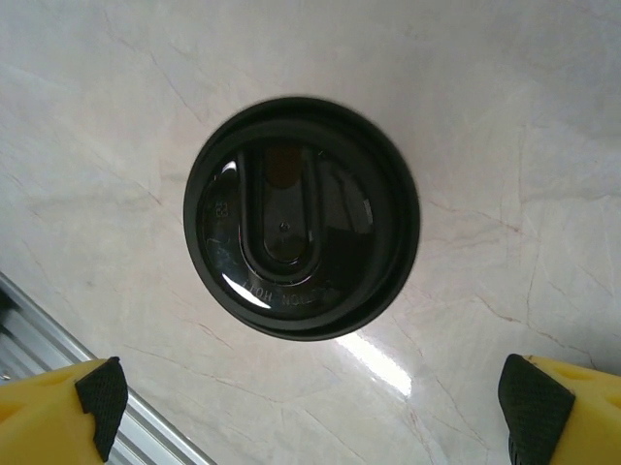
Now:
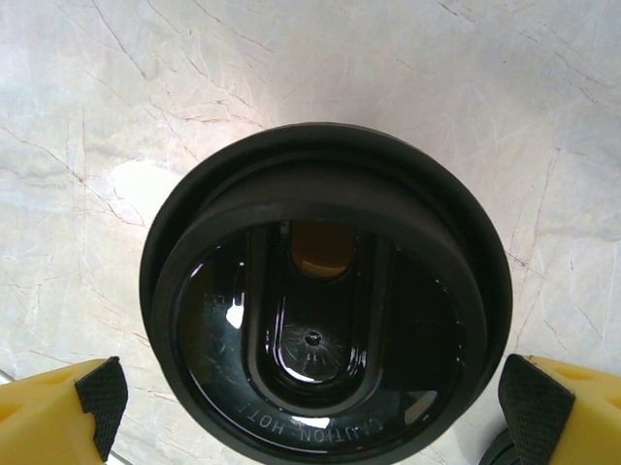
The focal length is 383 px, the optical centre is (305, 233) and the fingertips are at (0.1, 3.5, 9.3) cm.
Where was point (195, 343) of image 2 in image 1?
[213, 238]
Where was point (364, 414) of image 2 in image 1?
[320, 280]
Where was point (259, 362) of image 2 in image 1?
[249, 244]
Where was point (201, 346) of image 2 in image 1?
[216, 240]
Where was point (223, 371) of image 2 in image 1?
[230, 257]
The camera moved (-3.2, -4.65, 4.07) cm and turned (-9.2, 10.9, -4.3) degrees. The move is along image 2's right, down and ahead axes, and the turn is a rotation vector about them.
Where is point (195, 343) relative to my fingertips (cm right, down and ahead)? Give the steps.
Same point in image 1: (213, 238)
Lens distortion: small
Corrected for the turn = (213, 238) rotated by (9.2, -10.9, 4.3) degrees = (132, 164)
Parallax in y = 164 - 343 = -179 px
Pixels from centre = 164 - 233 = -69 px
Depth = (focal length · move down - pixels from centre · move ahead) / parallax = (383 · (-4.65) - (-69) · 4.07) / (-179) = (-1780.95 - (-280.83)) / (-179) = -1500.12 / (-179) = 8.4 cm
Right of the camera = (x - centre x) · depth / focal length = (195 - 305) · 8.4 / 383 = -2.4 cm
Down from the camera = (y - centre y) · depth / focal length = (343 - 233) · 8.4 / 383 = 2.4 cm
From the fingertips = (right, down, depth) - fingertips = (-2.4, 2.4, 8.4) - (0.1, 3.5, 9.3) = (-2.5, -1.1, -0.9) cm
Would closing now pinch that exact spot? maybe
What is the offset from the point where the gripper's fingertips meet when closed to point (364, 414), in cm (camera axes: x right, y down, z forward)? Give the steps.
Same point in image 1: (320, 280)
Lens distortion: small
Corrected for the turn = (320, 280) rotated by (9.2, -10.9, 4.3) degrees = (245, 217)
Parallax in y = 217 - 414 = -197 px
Pixels from centre = 217 - 233 = -16 px
Depth = (focal length · move down - pixels from centre · move ahead) / parallax = (383 · (-4.65) - (-16) · 4.07) / (-197) = (-1780.95 - (-65.12)) / (-197) = -1715.83 / (-197) = 8.7 cm
Right of the camera = (x - centre x) · depth / focal length = (364 - 305) · 8.7 / 383 = 1.3 cm
Down from the camera = (y - centre y) · depth / focal length = (414 - 233) · 8.7 / 383 = 4.1 cm
From the fingertips = (right, down, depth) - fingertips = (1.3, 4.1, 8.7) - (0.1, 3.5, 9.3) = (1.2, 0.6, -0.6) cm
Would closing now pinch that exact spot? yes
